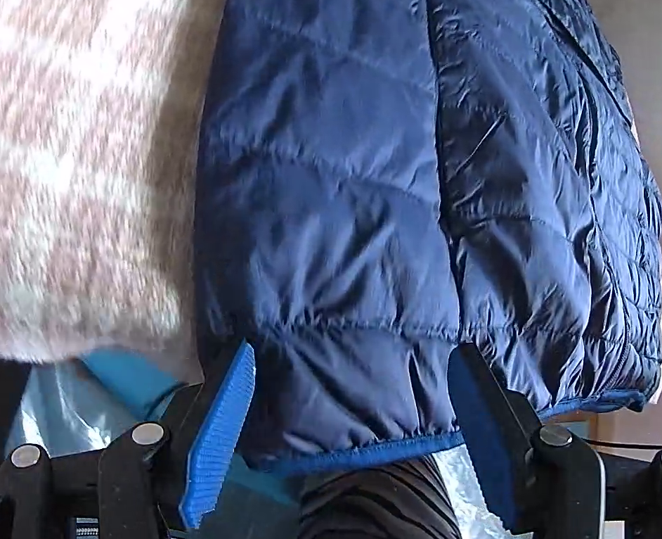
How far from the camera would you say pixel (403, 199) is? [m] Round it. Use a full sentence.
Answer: The z-distance from the camera to pixel (403, 199) is 0.18 m.
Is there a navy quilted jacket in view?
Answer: yes
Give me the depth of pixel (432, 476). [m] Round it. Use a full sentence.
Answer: The distance from the camera to pixel (432, 476) is 0.42 m.
